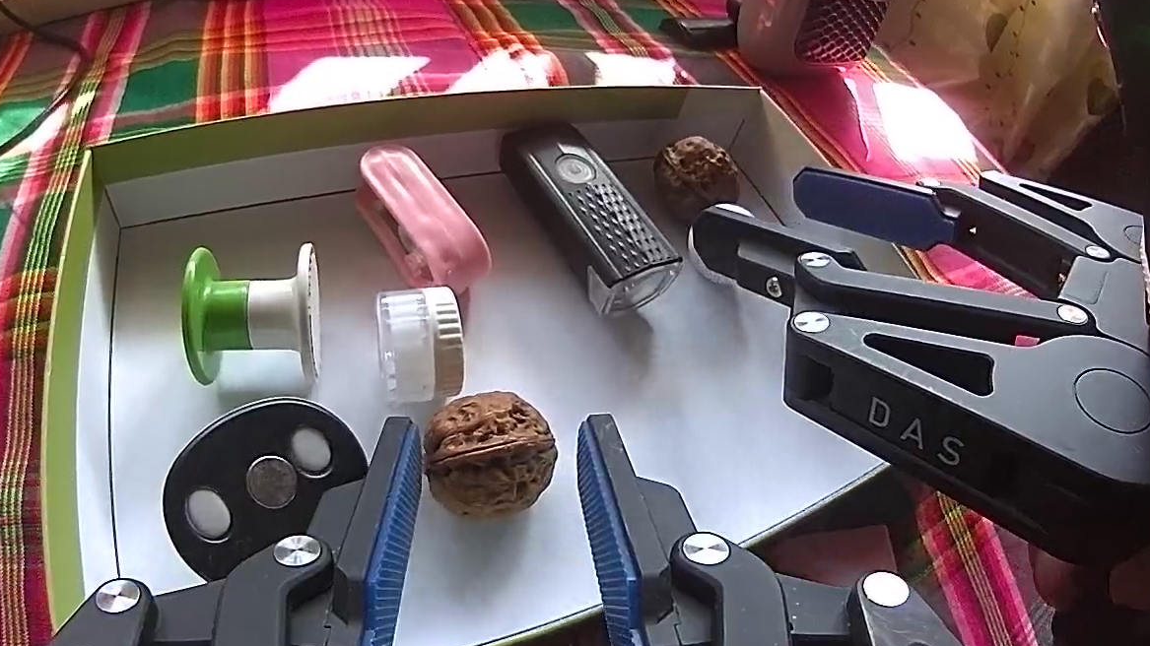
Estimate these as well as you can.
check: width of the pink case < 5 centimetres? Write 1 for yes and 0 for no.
1
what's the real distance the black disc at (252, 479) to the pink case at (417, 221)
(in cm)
8.1 centimetres.
